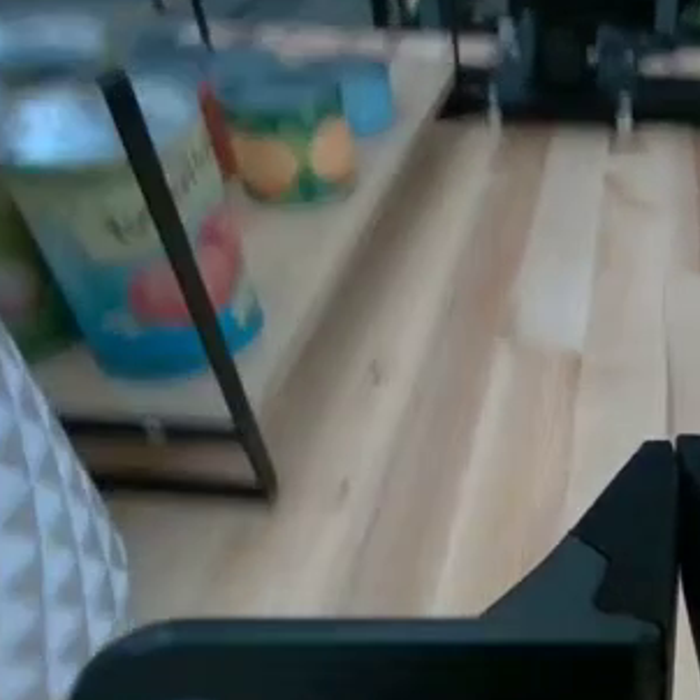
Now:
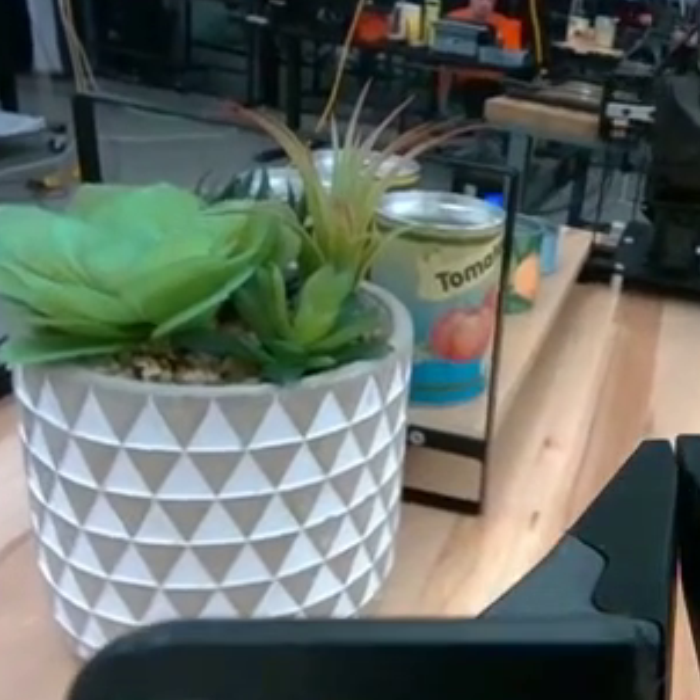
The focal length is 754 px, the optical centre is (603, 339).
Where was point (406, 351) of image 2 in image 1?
out of view
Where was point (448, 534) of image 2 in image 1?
[224, 536]
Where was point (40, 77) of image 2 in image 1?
out of view
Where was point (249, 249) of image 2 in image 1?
out of view
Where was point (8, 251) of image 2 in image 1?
out of view
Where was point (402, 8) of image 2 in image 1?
out of view
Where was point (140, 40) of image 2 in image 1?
out of view
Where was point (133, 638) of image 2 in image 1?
on the gripper
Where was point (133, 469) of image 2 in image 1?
out of view
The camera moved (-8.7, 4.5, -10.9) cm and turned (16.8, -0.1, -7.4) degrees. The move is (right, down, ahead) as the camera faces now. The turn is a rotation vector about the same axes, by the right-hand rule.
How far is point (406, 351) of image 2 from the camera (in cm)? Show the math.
Same point in image 1: out of view, so can't triangulate
Depth ≈ 28.7 cm
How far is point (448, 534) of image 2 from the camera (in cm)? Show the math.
Same point in image 1: (224, 536)
Lens distortion: small
Without the rotation = (224, 536) rotated by (-16.8, 0.1, 7.4) degrees = (139, 738)
Disparity in x = 139 - 448 = -309 px
Pixels from centre = 139 - 603 = -464 px
Depth = (focal length × move right - pixels from centre × move ahead) / disparity = (754 × (-8.7) - (-464) × (-10.9)) / (-309) = (-6559.8 - 5057.6) / (-309) = -11617.4 / (-309) = 37.6 cm
